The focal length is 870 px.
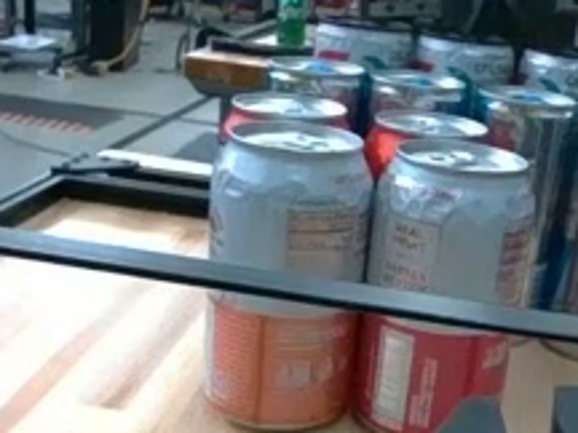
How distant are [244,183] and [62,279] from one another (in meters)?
0.329

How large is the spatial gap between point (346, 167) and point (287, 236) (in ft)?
0.119

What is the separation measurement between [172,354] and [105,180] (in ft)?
1.068

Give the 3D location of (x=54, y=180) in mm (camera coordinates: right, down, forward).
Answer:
(-204, -30, 816)

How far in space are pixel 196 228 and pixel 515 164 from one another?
446 mm

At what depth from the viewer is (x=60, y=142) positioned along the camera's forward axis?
4282 mm

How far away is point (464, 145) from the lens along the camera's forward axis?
0.376m

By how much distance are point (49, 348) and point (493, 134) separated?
0.290 metres

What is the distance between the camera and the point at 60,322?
570 millimetres

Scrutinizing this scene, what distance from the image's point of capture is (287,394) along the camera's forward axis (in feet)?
1.293

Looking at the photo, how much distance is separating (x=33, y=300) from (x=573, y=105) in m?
0.369

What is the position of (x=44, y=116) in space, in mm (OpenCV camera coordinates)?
(-1240, -508, 4782)

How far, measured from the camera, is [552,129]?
43.8 cm

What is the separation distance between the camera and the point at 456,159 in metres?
0.363

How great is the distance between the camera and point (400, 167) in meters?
0.353

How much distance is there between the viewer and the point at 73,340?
1.791ft

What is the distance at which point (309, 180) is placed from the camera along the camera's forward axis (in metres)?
0.338

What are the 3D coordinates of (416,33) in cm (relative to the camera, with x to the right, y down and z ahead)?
(7.4, -10.5, 50.5)
